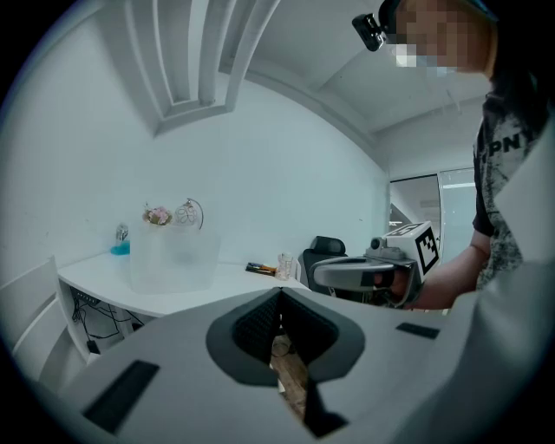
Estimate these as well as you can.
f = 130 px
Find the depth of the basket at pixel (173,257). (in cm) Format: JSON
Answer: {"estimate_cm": 45.9}
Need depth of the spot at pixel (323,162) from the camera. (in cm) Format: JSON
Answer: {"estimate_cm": 127.5}
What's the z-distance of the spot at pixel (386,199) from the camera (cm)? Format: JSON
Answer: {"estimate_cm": 191.8}
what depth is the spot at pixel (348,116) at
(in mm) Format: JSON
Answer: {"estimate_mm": 1692}
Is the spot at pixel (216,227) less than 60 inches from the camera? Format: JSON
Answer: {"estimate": true}
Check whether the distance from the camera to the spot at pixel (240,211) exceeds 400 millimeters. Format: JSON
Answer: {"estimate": true}
